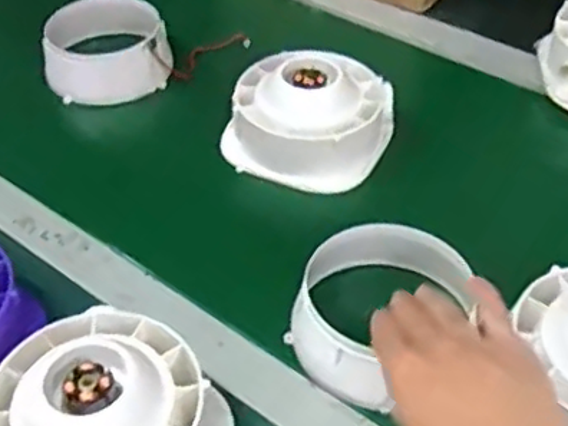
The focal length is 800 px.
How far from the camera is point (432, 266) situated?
0.565 m

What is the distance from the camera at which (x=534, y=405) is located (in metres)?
0.354

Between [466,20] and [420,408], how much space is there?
1.850 ft

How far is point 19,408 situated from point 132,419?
0.234 ft

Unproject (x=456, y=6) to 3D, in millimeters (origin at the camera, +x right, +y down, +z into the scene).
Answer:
(183, -219, 856)

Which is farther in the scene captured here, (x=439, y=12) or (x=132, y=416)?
(x=439, y=12)

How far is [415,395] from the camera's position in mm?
393

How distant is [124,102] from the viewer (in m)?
0.783

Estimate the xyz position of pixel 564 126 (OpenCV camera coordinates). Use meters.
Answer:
(0.269, -0.083, 0.786)

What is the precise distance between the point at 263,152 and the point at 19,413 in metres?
0.325

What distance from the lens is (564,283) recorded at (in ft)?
1.790

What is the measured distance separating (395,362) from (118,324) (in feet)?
0.623

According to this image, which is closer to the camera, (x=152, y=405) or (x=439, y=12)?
(x=152, y=405)

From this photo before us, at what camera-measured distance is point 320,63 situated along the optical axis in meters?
0.697

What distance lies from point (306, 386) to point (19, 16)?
1.019 meters

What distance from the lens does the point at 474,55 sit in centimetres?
80.8

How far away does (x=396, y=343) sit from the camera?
441mm

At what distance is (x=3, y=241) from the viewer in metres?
0.641

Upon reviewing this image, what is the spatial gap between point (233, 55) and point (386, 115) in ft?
0.639

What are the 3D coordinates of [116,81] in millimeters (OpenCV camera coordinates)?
(-161, -127, 762)
